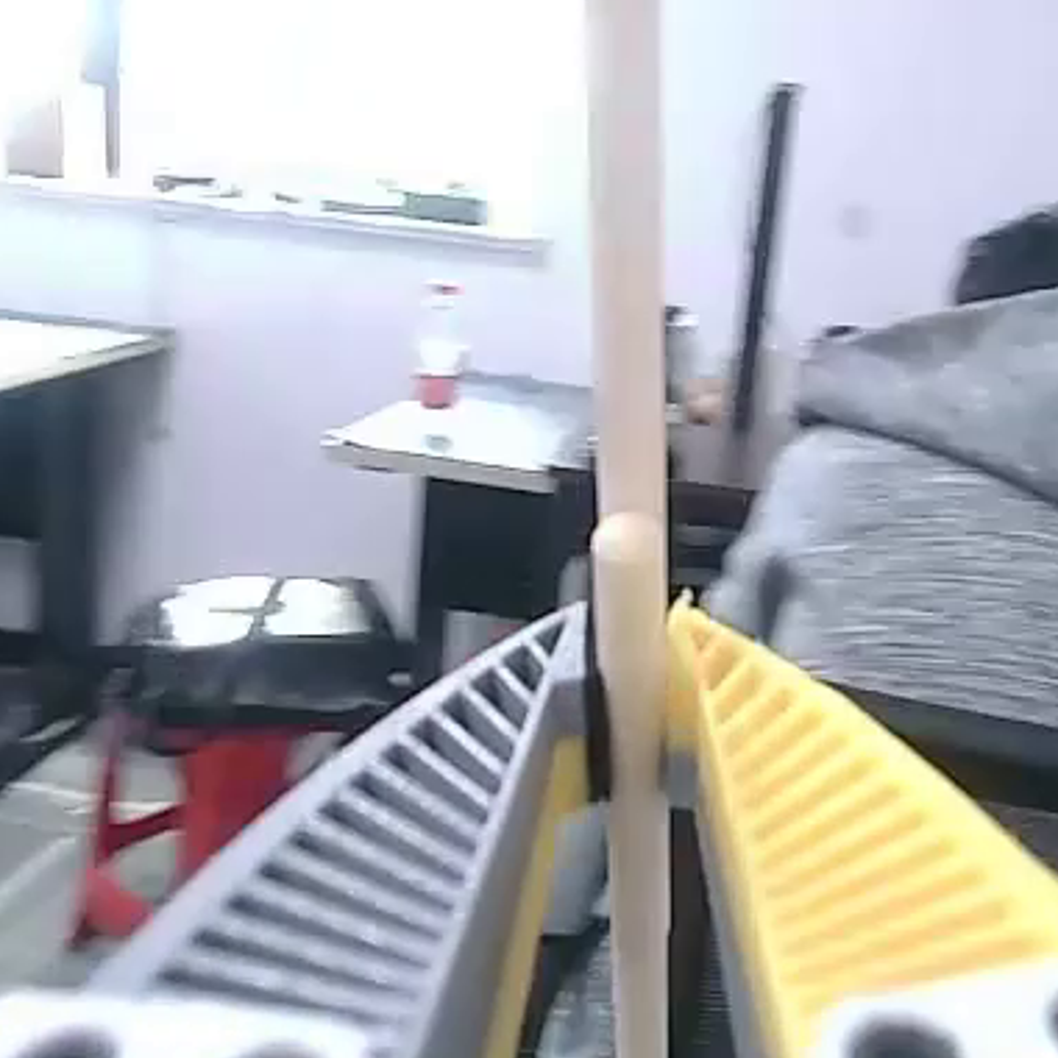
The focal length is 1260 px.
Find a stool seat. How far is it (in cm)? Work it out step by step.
Pixel: (238, 652)
Endpoints: (123, 654), (399, 654)
Size in pixels = 399 − 123 = 276 px
Actual size ≈ 32.4 cm
Distance from the camera = focal length × actual size ÷ size in pixels = 1260 × 32.4 ÷ 276 = 147.9 cm
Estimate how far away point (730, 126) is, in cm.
196.8
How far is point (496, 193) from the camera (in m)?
2.073
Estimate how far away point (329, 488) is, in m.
2.175
